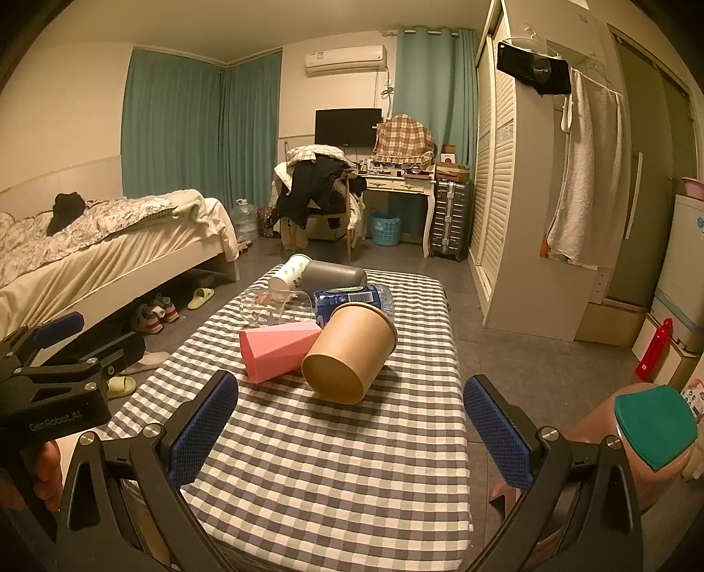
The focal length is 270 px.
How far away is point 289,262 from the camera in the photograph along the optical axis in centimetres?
50.2

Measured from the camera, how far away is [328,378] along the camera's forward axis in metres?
0.271

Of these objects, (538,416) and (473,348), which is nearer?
(538,416)

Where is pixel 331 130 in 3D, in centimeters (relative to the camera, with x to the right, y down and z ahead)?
(-22.5, -178.3, 255.1)

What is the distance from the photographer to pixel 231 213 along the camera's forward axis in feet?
8.868

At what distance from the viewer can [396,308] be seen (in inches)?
18.94

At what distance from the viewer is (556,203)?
3.191 ft

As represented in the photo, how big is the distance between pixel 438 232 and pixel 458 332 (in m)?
1.268

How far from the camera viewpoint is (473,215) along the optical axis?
2.354m

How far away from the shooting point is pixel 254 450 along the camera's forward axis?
0.220 m

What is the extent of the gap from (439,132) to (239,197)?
8.763 ft

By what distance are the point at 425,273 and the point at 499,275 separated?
2.886 ft

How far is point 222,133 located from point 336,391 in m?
3.981

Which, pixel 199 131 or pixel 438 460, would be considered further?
pixel 199 131

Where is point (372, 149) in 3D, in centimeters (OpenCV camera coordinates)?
(20.9, -151.1, 253.5)

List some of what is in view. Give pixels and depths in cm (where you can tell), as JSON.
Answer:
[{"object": "pink faceted cup", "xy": [279, 349], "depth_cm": 29.3}, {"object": "blue bottle", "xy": [330, 300], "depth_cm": 36.9}, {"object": "white printed cup", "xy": [288, 272], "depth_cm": 47.9}, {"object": "brown paper cup", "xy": [349, 352], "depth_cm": 26.1}, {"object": "clear glass", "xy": [275, 305]}, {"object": "grey cup", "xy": [334, 274], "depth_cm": 46.3}]

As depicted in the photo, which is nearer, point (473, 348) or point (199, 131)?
point (473, 348)

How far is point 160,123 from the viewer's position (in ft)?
6.570
